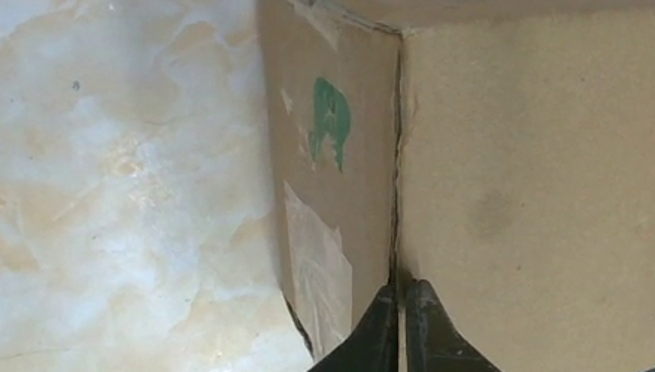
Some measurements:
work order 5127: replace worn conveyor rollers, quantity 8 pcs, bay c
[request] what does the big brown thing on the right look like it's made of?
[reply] it looks like it's made of cardboard.
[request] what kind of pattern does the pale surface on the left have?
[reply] marble-like cream and tan patches
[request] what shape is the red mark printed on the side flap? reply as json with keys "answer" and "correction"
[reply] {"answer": "a rounded arch-like shape, a bit like a letter a", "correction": "the mark is green, not red"}
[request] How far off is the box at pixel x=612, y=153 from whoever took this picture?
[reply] 15.2 cm
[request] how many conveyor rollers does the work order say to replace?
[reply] the work order says to replace 8 pcs.
